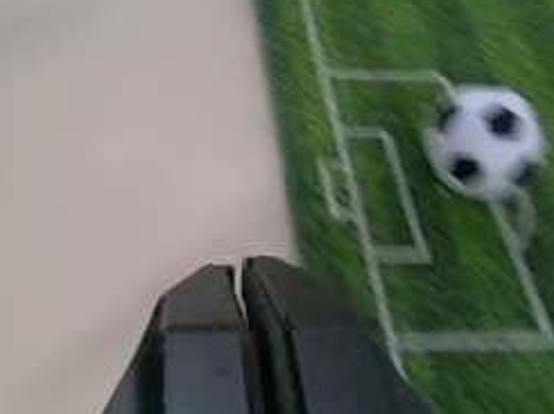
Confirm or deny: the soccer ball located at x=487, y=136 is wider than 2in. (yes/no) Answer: no
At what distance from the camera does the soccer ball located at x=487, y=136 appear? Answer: 180mm
